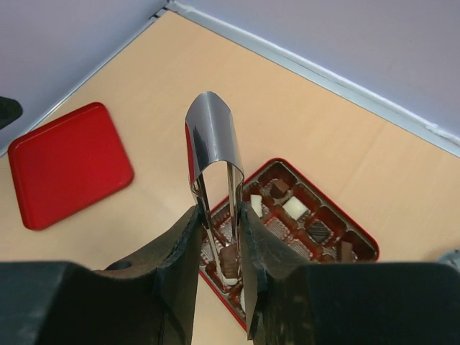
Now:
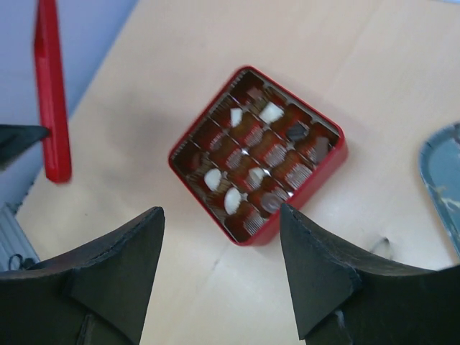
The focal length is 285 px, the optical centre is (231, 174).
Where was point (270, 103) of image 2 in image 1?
[294, 198]
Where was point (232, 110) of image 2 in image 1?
[252, 196]
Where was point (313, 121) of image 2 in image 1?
[348, 229]
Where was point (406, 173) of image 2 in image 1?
hidden
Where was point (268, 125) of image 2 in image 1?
[292, 218]
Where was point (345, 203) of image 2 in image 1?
hidden
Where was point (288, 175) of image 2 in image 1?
hidden
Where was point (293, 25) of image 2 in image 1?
[308, 124]
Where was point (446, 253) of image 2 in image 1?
out of view
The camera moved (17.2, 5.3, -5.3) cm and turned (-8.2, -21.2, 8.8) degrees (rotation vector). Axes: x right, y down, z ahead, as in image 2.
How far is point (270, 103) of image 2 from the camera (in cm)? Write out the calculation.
Same point in image 1: (294, 198)
Lens distortion: small
With the camera's turn undone = (294, 198) rotated by (8.2, 21.2, -8.8) degrees = (421, 137)
Parallax in x = 421 - 270 = 151 px
Pixels from centre = 421 - 231 = 190 px
Depth = (focal length * move right - pixels from centre * move ahead) / parallax = (285 * 17.2 - 190 * (-5.3)) / 151 = (4902 - (-1007)) / 151 = 5909 / 151 = 39.1 cm
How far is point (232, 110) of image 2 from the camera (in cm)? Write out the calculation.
Same point in image 1: (252, 196)
Lens distortion: small
With the camera's turn undone = (252, 196) rotated by (8.2, 21.2, -8.8) degrees = (366, 142)
Parallax in x = 366 - 232 = 134 px
Pixels from centre = 366 - 231 = 135 px
Depth = (focal length * move right - pixels from centre * move ahead) / parallax = (285 * 17.2 - 135 * (-5.3)) / 134 = (4902 - (-715.5)) / 134 = 5617.5 / 134 = 41.9 cm
